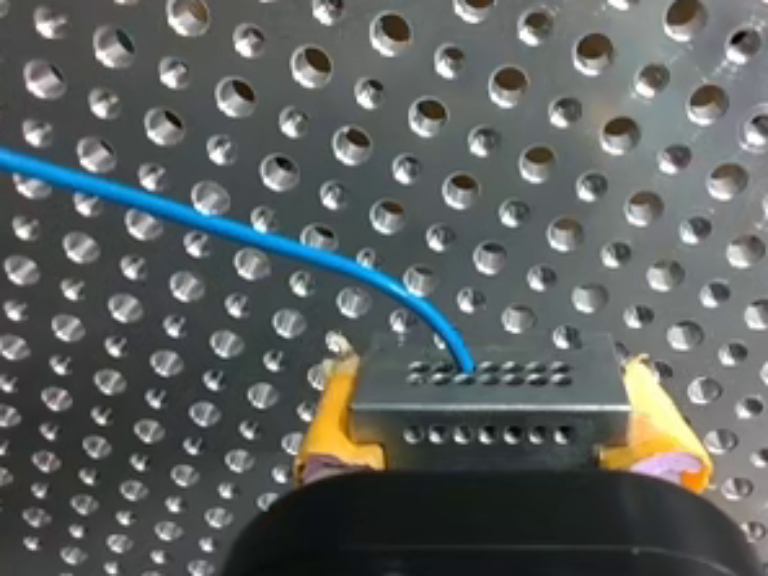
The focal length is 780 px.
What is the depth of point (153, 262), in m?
0.206
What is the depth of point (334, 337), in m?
0.218
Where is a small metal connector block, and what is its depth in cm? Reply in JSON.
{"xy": [523, 414], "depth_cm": 10.7}
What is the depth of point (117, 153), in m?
0.191
